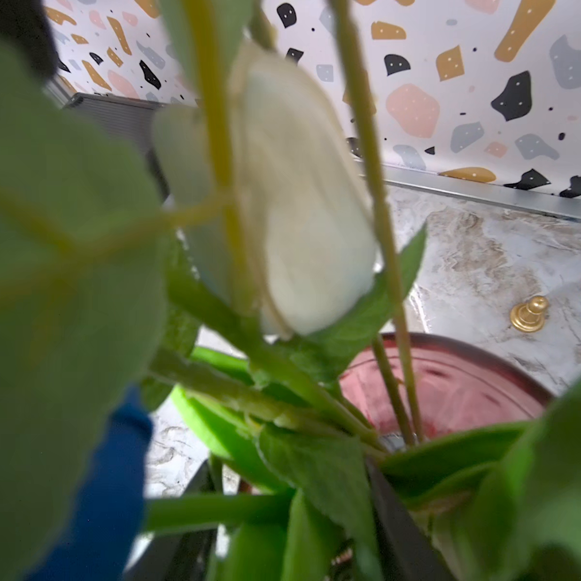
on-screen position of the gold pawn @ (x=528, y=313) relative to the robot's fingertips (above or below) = above
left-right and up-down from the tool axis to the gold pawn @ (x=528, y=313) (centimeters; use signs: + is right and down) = 21.2, 6.0
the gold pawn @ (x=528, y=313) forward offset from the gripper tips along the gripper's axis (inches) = 7.4
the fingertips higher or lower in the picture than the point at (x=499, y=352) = lower
